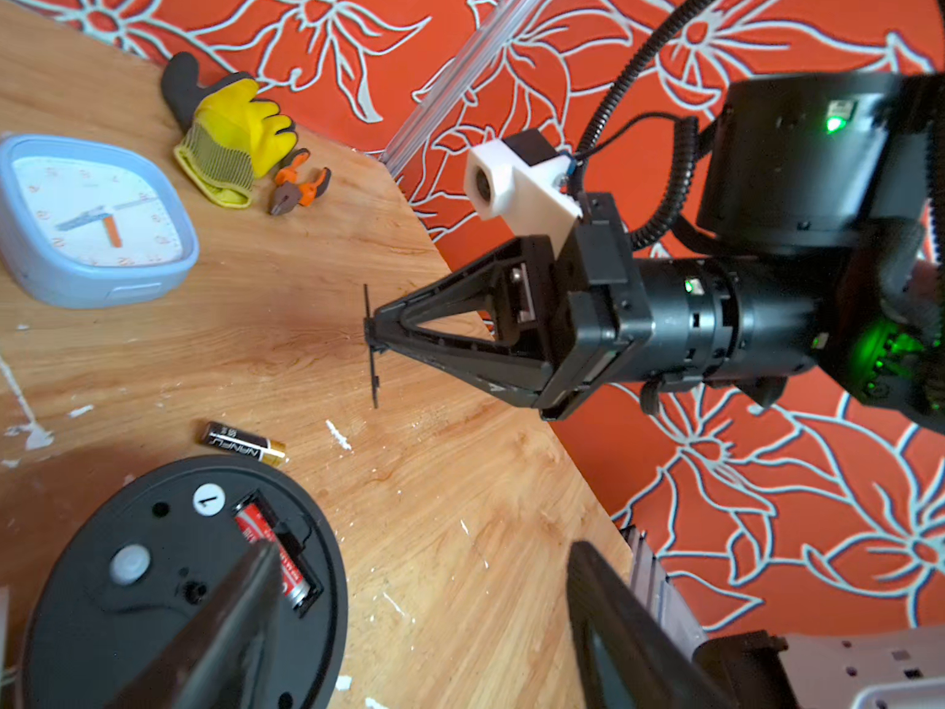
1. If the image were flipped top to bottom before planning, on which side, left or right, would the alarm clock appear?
Left.
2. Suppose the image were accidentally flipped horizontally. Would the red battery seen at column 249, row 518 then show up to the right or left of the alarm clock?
Left.
